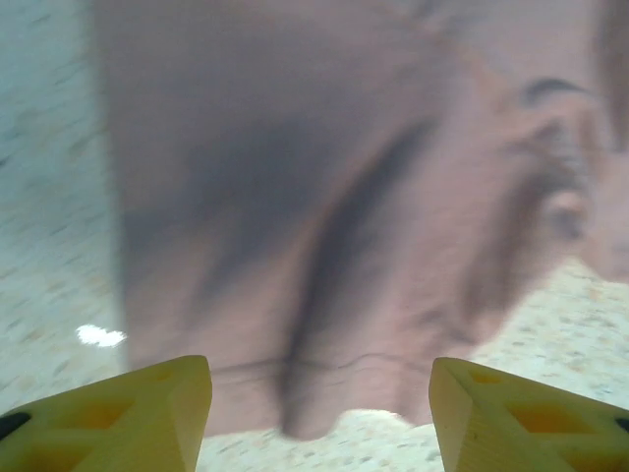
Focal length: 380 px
The distance between the camera and point 601,407 comes out to 6.6 cm.
Judging by eye, point 518,135 is 16.0 cm from the camera.
The distance separating point 9,148 and point 84,94 is roughly 3.0 cm.
The distance from point 376,225 to point 601,407 is 9.5 cm.
The distance between the camera and point 9,148 comes out to 12.4 cm.
From point 388,192 to point 518,135 it is 6.3 cm.
